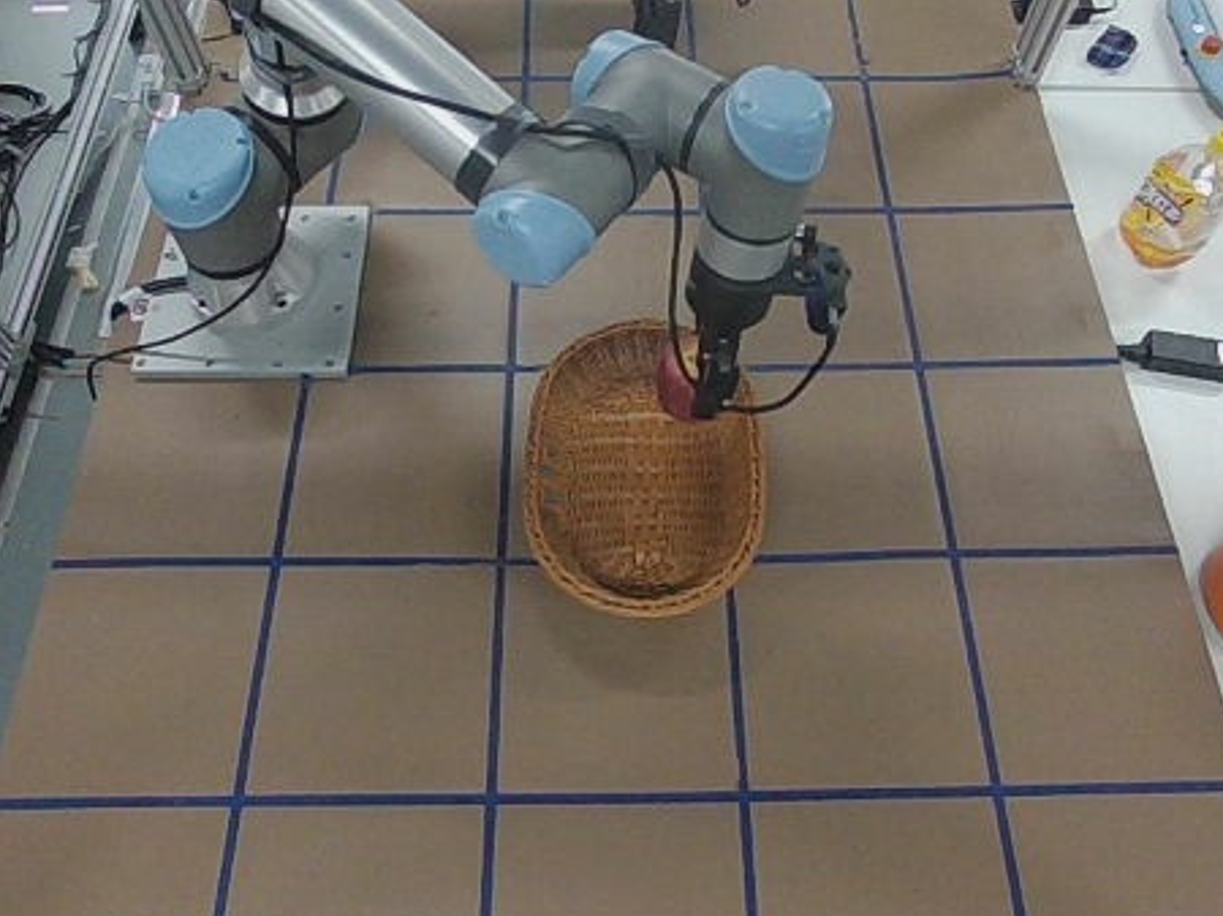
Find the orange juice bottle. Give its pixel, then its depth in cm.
(1186, 194), 125.0 cm
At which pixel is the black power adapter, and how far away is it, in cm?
(1170, 351), 125.8 cm
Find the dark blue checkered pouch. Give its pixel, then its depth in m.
(1110, 50), 1.518 m
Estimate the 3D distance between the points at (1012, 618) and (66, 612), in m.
0.971
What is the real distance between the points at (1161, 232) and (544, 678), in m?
0.993
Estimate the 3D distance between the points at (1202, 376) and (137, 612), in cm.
127.4
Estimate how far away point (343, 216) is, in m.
1.279
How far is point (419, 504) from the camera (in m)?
1.093
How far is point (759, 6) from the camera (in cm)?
149.4
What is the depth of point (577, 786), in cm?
95.0
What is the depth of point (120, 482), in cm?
110.7
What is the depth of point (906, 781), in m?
0.948
